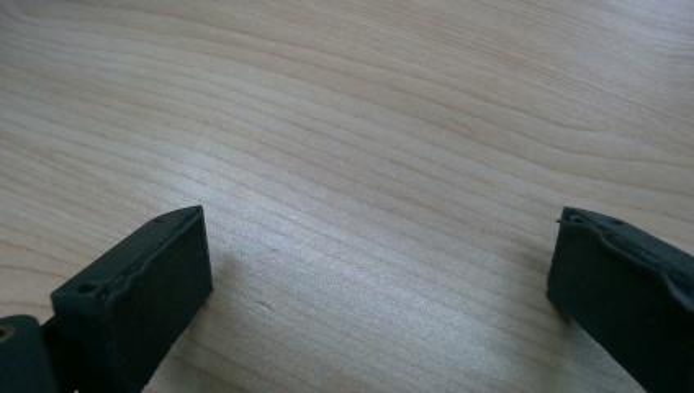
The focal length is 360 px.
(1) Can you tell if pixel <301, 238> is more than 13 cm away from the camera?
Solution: Nope.
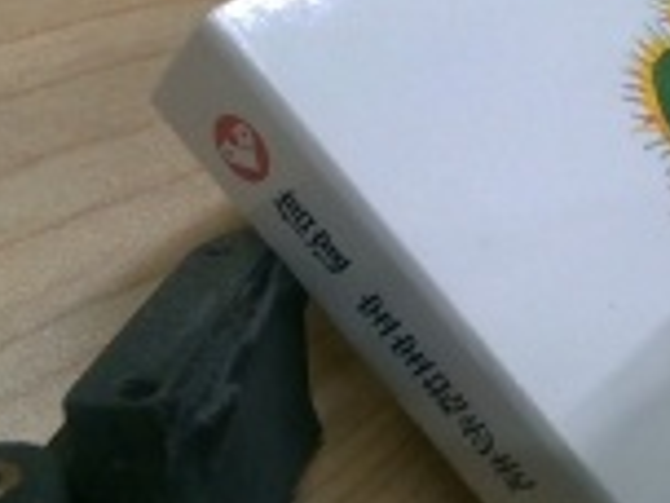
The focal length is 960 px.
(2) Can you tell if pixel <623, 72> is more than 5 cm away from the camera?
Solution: Yep.
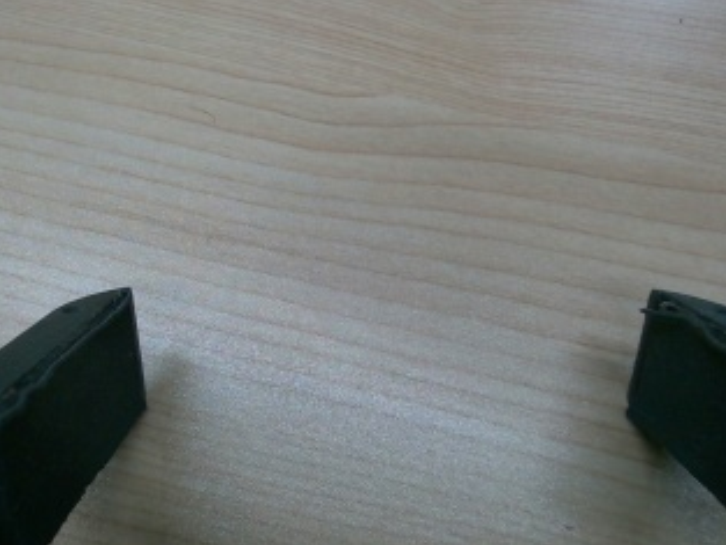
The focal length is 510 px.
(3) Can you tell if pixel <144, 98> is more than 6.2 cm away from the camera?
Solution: Yep.
